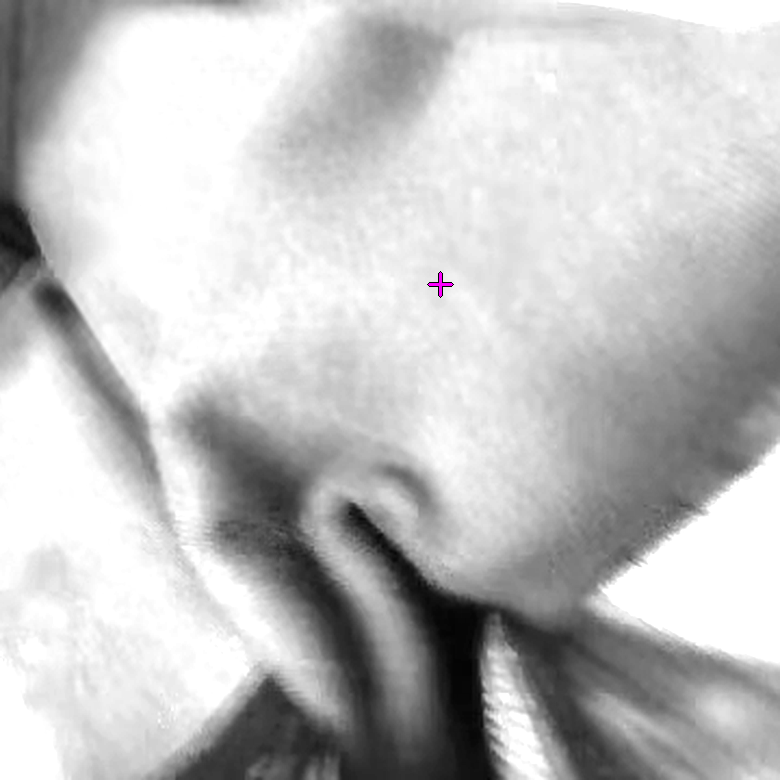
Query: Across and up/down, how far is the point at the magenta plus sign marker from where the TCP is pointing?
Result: 0.4 centimeters to the right, 4.0 centimeters up
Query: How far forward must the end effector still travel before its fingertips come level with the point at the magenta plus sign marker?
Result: ~3.5 centimeters
